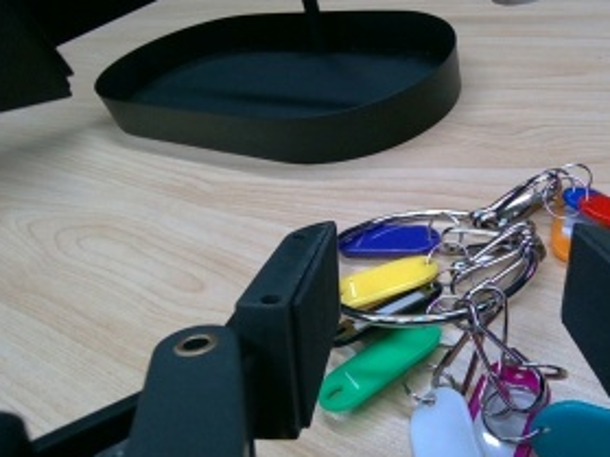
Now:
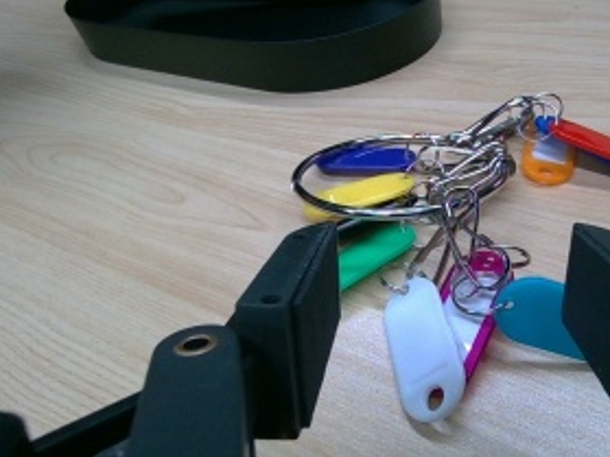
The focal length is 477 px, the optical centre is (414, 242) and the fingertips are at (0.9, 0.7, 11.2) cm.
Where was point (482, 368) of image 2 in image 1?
out of view
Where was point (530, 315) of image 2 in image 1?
[568, 442]
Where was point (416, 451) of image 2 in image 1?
out of view
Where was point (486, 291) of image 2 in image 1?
[520, 413]
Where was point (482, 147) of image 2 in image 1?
[508, 227]
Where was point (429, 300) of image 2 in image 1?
[458, 415]
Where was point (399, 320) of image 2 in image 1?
[425, 436]
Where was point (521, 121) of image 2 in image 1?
[548, 195]
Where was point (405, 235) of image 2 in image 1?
[430, 332]
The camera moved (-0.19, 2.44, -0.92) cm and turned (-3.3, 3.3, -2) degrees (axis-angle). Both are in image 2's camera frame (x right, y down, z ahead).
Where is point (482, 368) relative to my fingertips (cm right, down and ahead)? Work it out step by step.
In image 1: out of view, so can't triangulate
Estimated depth ≈ 14.5 cm
Right of the camera = (x − centre x) × depth / focal length = (482 − 414) × 14.5 / 477 = 2.1 cm
Down from the camera = (y − centre y) × depth / focal length = (368 − 242) × 14.5 / 477 = 3.8 cm
Offset = (right, down, depth) − fingertips = (2.1, 3.8, 14.5) − (0.9, 0.7, 11.2) = (1.2, 3.1, 3.3) cm
Would closing now pinch that exact spot? no
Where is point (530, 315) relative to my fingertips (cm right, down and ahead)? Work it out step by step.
In image 1: (568, 442)
Lens distortion: small
With the camera's turn undone = (568, 442) rotated by (3.3, -3.3, 2) degrees = (529, 412)
Parallax in y = 412 − 315 = 97 px
Pixels from centre = 412 − 242 = 170 px
Depth = (focal length × move down − pixels from centre × move ahead) / parallax = (477 × 2.44 − 170 × (-0.92)) / 97 = (1163.88 − (-156.4)) / 97 = 1320.28 / 97 = 13.6 cm
Right of the camera = (x − centre x) × depth / focal length = (530 − 414) × 13.6 / 477 = 3.3 cm
Down from the camera = (y − centre y) × depth / focal length = (315 − 242) × 13.6 / 477 = 2.1 cm
Offset = (right, down, depth) − fingertips = (3.3, 2.1, 13.6) − (0.9, 0.7, 11.2) = (2.4, 1.4, 2.4) cm
Would closing now pinch that exact spot? no
